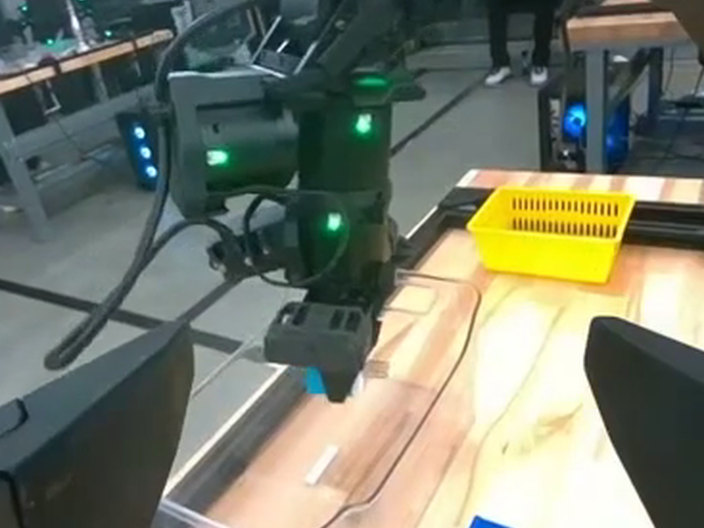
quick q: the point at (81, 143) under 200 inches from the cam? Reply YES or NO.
YES
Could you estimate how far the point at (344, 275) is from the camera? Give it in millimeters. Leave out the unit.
379
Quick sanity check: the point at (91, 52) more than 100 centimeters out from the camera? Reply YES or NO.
YES
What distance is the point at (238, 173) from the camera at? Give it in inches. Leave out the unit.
13.0
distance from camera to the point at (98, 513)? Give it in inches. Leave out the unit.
2.9
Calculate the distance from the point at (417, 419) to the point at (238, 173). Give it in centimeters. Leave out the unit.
27.6
